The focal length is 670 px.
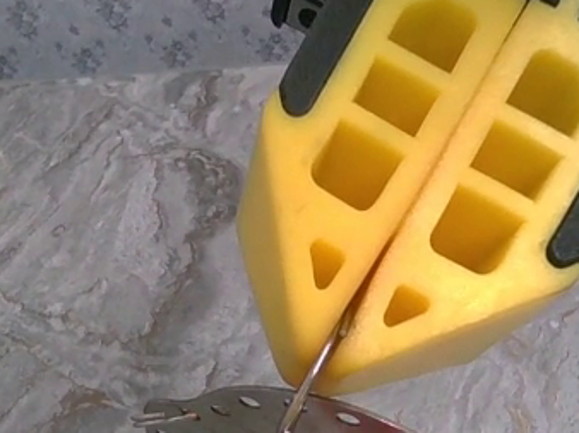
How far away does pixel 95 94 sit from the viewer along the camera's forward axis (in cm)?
70.9

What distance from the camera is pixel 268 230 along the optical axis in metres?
0.100

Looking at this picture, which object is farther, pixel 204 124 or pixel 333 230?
pixel 204 124

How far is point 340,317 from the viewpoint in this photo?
0.095m

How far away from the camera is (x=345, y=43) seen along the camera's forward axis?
0.337 ft

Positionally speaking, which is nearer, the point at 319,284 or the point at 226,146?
the point at 319,284

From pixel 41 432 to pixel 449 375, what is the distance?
0.262 meters

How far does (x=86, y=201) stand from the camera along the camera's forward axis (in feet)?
1.918

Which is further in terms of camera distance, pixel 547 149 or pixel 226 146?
pixel 226 146

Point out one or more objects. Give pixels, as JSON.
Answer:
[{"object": "keyring", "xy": [298, 403]}]

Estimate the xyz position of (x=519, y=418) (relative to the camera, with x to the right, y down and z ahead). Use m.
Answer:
(0.132, 0.116, 0.380)

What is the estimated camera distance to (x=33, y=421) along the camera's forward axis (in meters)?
0.425

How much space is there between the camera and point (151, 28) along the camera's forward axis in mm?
783

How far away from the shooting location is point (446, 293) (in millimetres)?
93

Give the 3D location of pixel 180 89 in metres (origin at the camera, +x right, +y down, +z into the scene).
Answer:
(-0.110, -0.126, 0.688)

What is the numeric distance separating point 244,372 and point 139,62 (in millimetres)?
501

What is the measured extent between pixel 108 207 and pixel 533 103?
19.75 inches
